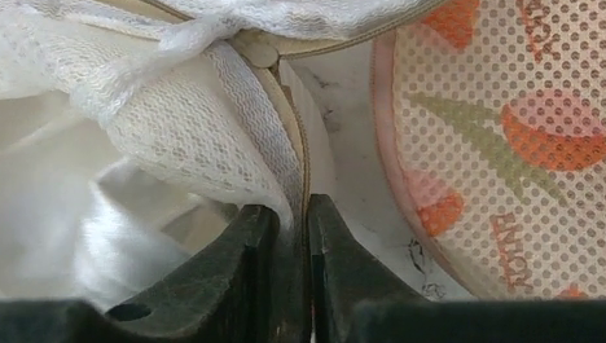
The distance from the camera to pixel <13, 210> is 155 mm.
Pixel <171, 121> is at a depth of 130 mm.
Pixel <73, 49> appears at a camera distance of 139 mm.
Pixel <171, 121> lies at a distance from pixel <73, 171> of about 42 mm.
